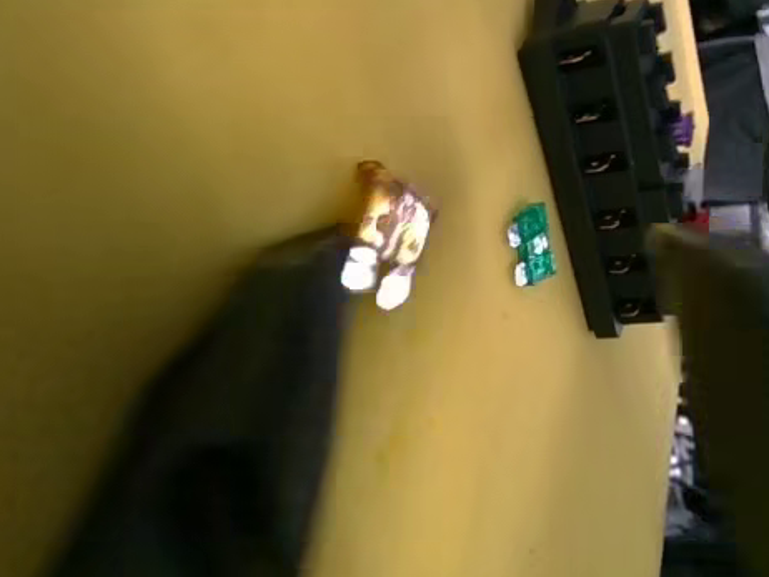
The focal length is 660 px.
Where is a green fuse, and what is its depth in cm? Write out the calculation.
Location: (530, 230)
Opposite edges: (524, 209), (537, 282)
Size in pixels = √((537 - 524)² + (282 - 209)²) = 74 px
Physical size ≈ 1.8 cm
Depth = focal length · physical size / size in pixels = 660 · 1.8 / 74 = 16.1 cm
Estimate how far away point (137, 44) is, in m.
0.069
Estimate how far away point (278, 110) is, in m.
0.087
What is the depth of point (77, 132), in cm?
6.2
